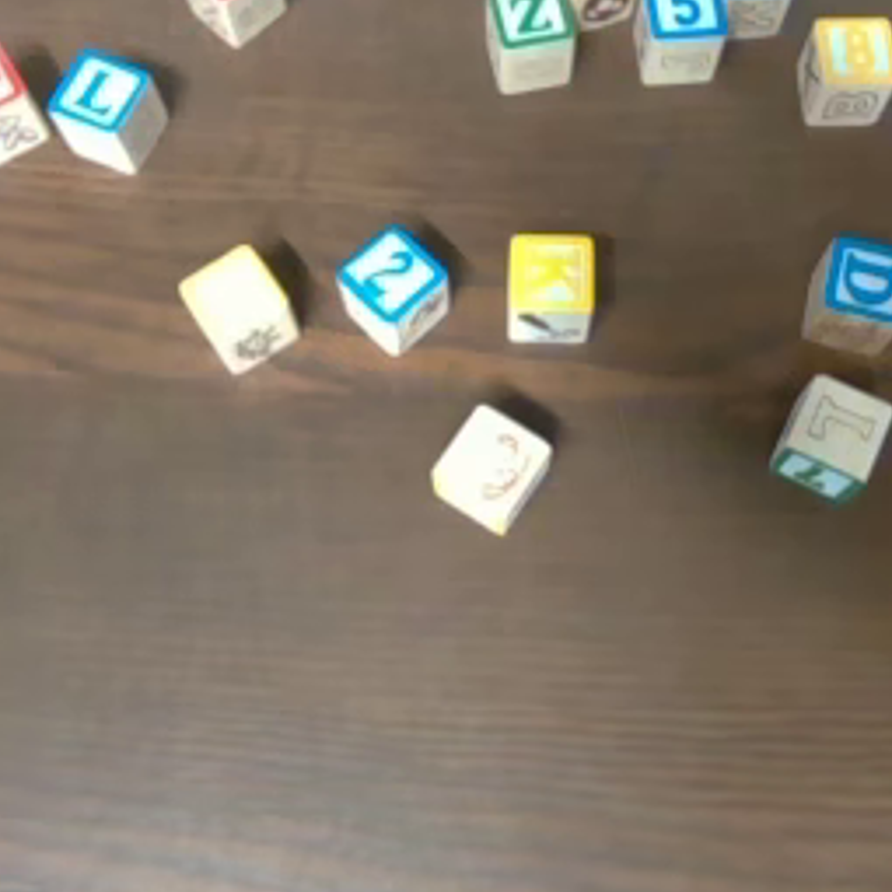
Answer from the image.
Operator: teleop here, will the pale block at (x=236, y=299) fit between the pads at 1.3 centimetres open? Write 1 for yes and 0 for no.
Robot: 0
Operator: What distance separates the pale block at (x=236, y=299) from the camera (cm)? Roughly is fine. Leave out the unit.
Robot: 41
